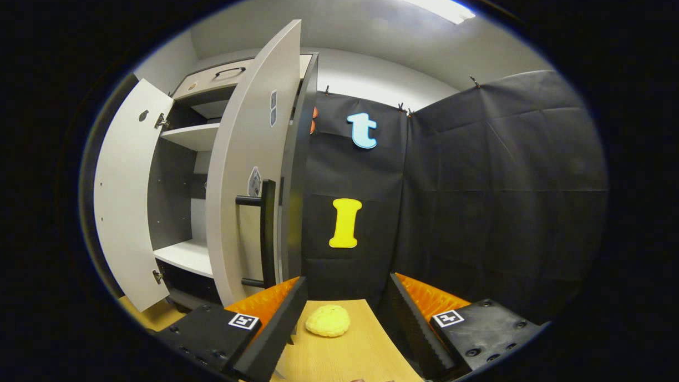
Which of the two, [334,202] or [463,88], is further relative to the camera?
[463,88]

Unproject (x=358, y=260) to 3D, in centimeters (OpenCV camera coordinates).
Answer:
(11.7, 48.8, 101.8)

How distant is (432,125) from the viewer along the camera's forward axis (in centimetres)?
90.4

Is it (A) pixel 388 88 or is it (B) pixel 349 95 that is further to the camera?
(A) pixel 388 88

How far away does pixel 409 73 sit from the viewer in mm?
1625

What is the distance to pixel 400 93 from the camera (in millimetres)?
1381

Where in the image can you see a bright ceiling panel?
(432,5)

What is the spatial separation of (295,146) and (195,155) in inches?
23.52

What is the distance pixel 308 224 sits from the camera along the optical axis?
0.963 m

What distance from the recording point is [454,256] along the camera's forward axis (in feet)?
2.119

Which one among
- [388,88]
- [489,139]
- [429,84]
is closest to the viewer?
[489,139]

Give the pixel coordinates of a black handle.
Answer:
(265, 232)

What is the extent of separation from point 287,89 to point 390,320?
1445 mm

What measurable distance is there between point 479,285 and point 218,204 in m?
0.863

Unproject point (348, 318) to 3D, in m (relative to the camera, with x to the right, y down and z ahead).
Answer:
(0.032, 0.570, 0.530)

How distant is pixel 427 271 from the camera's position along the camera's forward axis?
77.5 centimetres

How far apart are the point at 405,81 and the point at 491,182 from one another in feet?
5.125

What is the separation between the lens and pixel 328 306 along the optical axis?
60.3cm

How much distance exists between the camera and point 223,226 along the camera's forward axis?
4.72 inches
